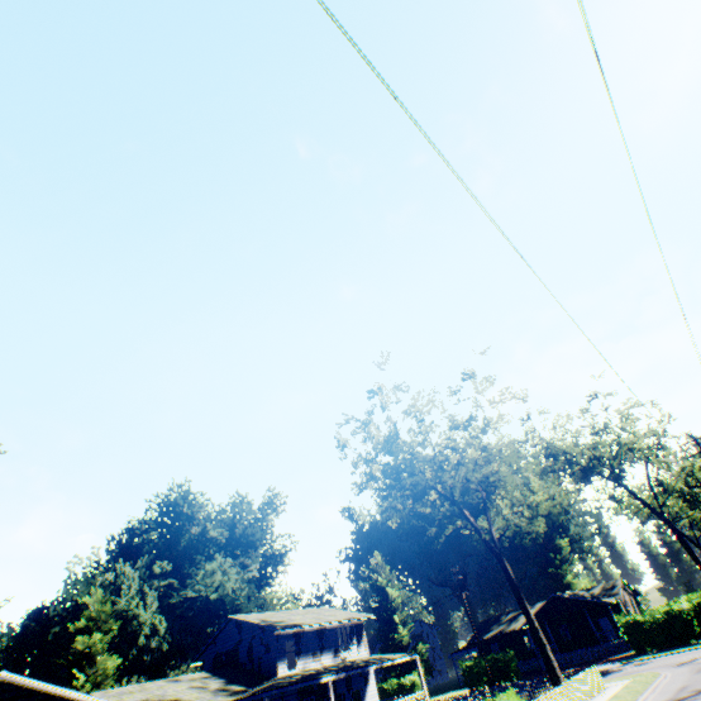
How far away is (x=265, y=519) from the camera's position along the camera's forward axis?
52.4m

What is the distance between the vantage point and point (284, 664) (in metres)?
28.8

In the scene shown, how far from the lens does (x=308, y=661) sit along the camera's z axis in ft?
99.5

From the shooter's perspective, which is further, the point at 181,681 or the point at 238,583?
the point at 238,583

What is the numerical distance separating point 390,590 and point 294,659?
107 feet

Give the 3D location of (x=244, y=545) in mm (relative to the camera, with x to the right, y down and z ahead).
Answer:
(-13799, 26304, 51876)

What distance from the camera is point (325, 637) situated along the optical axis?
3262 centimetres

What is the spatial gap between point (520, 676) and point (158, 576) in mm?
43662

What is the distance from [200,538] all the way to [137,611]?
10.1 meters

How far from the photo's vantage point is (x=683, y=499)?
4870 cm

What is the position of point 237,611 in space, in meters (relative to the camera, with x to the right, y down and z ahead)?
(-12.62, 29.78, 43.92)

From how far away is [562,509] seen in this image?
7398 centimetres

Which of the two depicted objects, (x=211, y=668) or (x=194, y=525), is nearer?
(x=211, y=668)

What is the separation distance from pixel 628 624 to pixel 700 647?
6.79m

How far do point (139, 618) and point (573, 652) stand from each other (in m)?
46.9

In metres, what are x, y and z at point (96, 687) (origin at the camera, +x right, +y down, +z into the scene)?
(-21.54, 29.12, 33.19)

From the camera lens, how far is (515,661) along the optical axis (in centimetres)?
4263

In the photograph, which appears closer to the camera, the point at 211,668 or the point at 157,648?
the point at 211,668

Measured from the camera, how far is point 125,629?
39782 millimetres

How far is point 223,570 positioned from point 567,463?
144ft

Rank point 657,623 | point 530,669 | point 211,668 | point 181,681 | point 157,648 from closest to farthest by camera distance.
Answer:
point 181,681 < point 211,668 < point 657,623 < point 157,648 < point 530,669

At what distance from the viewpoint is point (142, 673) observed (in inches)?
1630

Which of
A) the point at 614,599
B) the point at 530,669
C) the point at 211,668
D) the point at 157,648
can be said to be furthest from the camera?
the point at 530,669
